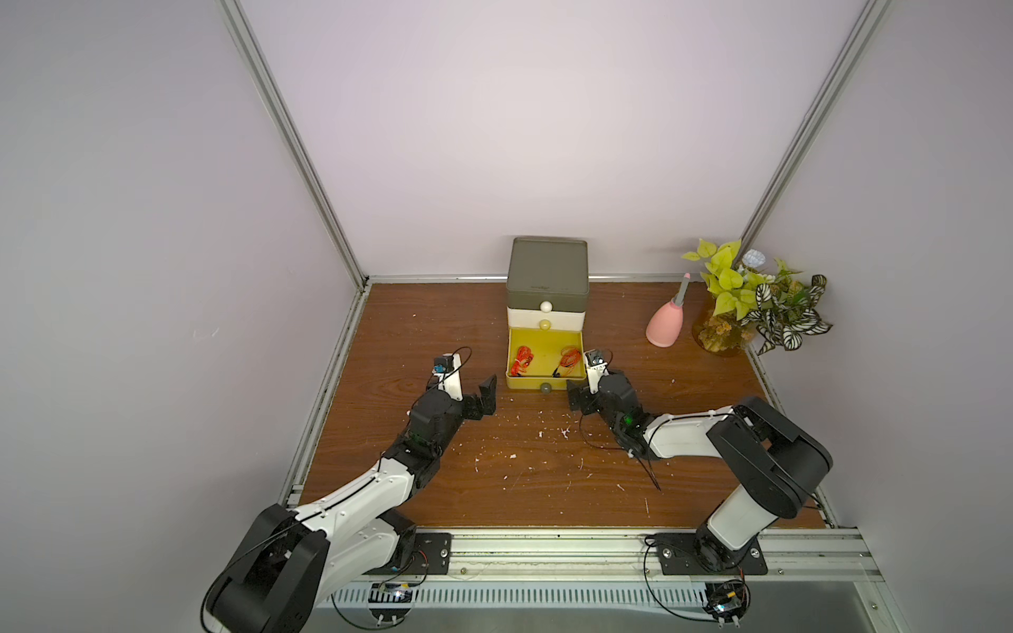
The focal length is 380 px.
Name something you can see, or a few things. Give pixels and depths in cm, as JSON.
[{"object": "olive green top drawer", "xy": [546, 299], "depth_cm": 93.6}, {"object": "cream middle drawer", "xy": [516, 317], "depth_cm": 99.0}, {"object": "three-tier drawer cabinet", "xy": [547, 278], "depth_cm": 94.6}, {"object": "pink vase", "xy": [665, 327], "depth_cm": 102.4}]
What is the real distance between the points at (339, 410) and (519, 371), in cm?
46.7
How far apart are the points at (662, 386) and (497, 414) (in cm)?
43.4
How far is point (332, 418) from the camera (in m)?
0.969
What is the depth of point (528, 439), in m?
0.902
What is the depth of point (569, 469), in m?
0.857
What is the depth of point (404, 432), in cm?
66.6
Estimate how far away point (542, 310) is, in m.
0.931
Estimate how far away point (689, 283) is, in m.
0.957
